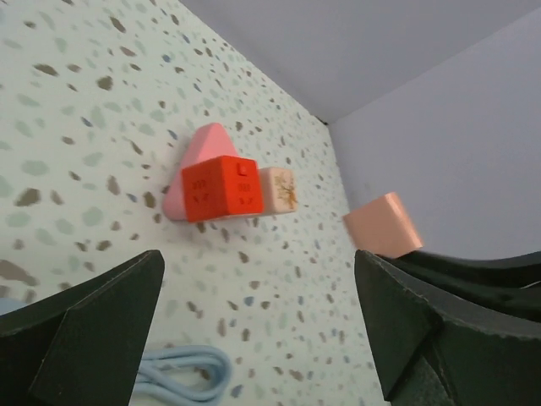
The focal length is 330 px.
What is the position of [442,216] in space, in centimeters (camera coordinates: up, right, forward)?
(-2.3, 36.8, 72.5)

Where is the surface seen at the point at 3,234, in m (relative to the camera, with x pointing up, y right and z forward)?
(-0.021, -0.196, 0.235)

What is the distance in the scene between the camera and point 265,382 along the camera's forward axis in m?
0.387

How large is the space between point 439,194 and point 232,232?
527 millimetres

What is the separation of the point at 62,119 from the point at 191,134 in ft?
0.542

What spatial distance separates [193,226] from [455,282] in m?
0.278

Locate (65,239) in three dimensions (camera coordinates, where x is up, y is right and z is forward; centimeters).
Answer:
(-2.8, -17.2, 26.7)

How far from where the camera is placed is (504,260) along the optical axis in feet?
0.763

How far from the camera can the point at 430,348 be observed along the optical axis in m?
0.080

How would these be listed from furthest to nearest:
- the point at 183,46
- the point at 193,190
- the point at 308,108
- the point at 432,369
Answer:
the point at 308,108, the point at 183,46, the point at 193,190, the point at 432,369

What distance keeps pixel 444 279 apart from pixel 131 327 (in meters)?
0.180

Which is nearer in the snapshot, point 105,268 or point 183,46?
point 105,268

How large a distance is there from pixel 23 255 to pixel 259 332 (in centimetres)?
26.7

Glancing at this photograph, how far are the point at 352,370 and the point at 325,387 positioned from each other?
99 mm

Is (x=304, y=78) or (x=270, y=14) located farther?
(x=304, y=78)

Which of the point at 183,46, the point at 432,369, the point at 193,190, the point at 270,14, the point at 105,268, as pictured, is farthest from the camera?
the point at 270,14

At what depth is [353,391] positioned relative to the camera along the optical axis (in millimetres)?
535

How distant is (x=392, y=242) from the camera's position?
0.722 ft

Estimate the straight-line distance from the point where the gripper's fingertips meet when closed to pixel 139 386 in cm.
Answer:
18.2

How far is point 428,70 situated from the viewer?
0.824 meters

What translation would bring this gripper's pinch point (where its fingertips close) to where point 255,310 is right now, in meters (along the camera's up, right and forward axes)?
(-0.109, -0.018, 0.270)

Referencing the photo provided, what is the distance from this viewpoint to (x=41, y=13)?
0.325m

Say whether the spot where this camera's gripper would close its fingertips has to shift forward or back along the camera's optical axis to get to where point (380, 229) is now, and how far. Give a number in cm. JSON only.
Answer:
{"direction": "forward", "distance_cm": 7.6}

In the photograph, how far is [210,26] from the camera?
0.598 meters

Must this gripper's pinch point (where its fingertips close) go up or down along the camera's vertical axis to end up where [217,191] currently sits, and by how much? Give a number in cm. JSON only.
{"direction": "up", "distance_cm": 3.8}

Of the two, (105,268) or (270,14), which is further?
(270,14)

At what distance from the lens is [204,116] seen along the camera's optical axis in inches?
18.89
